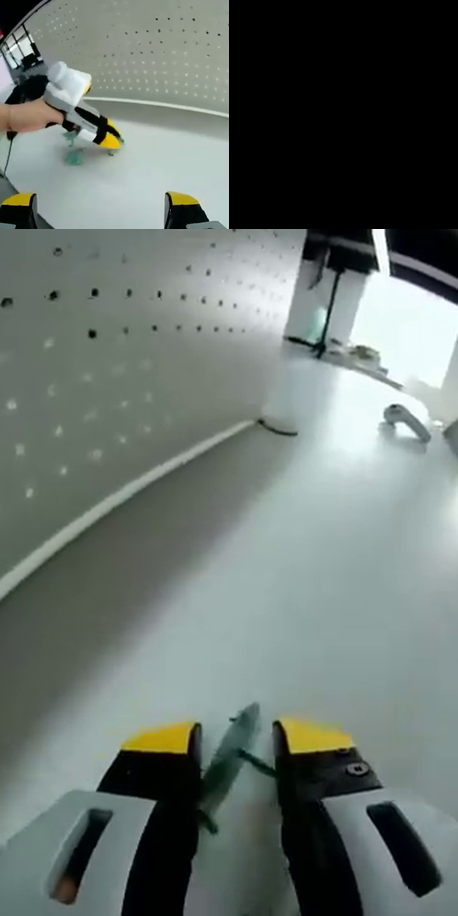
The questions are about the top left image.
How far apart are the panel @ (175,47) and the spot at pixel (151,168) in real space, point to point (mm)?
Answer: 254 millimeters
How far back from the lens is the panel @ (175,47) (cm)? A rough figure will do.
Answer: 25 centimeters
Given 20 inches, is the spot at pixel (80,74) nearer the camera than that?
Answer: yes
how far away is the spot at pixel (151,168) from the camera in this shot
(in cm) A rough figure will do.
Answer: 24 centimeters
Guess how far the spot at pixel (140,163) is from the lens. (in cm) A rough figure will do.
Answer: 26 centimeters
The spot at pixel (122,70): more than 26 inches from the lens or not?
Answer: no
